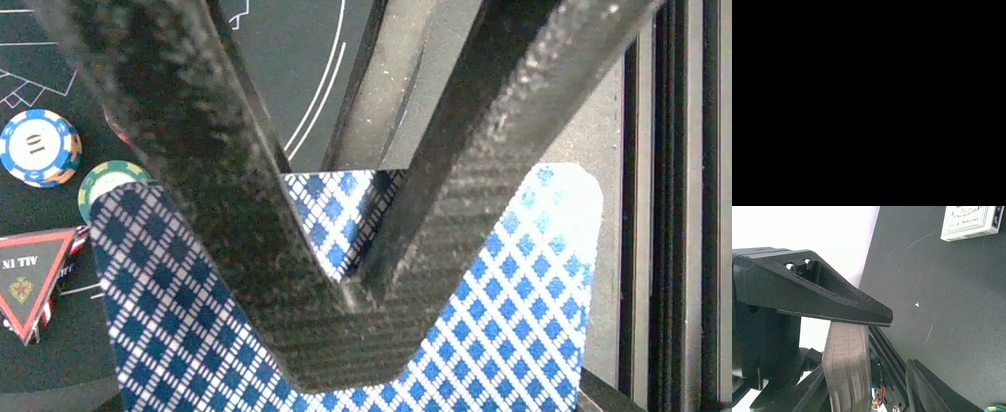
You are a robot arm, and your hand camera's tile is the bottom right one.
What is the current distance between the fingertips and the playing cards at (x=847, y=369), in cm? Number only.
2.9
